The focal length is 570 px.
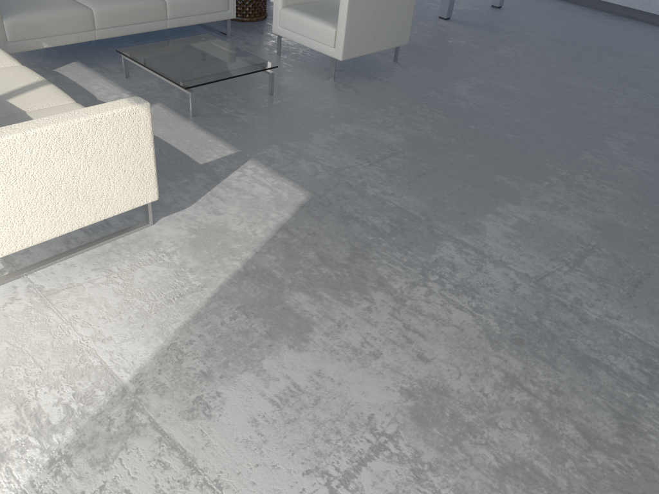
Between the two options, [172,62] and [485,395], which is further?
[172,62]

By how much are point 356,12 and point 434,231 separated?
2.01 meters

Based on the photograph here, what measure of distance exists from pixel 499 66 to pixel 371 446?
4.02 meters

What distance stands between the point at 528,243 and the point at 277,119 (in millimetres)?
1714

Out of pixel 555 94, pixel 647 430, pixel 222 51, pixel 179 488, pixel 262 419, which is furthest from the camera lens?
pixel 555 94

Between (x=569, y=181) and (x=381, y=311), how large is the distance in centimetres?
170

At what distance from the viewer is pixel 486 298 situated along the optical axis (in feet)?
7.71

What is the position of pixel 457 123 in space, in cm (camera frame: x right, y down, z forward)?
(85, -82, 379)

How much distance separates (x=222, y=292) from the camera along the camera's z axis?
222 centimetres

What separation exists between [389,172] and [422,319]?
3.80 ft

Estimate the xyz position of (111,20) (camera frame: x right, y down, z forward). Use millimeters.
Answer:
(-1502, -1564, 3934)

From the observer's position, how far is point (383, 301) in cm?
227

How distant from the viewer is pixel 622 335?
2.25 metres

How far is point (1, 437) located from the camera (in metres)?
1.64

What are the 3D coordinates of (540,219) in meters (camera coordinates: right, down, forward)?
(1.07, -0.14, 2.90)

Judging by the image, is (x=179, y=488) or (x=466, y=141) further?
(x=466, y=141)

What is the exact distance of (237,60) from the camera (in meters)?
3.78

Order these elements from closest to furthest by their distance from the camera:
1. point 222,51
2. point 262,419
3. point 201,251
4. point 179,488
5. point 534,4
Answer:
point 179,488, point 262,419, point 201,251, point 222,51, point 534,4

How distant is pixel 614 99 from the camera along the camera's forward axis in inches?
177

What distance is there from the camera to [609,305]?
7.87ft

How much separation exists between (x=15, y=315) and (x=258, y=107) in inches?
83.5

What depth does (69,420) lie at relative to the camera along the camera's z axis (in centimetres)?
170

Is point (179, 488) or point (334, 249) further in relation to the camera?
point (334, 249)
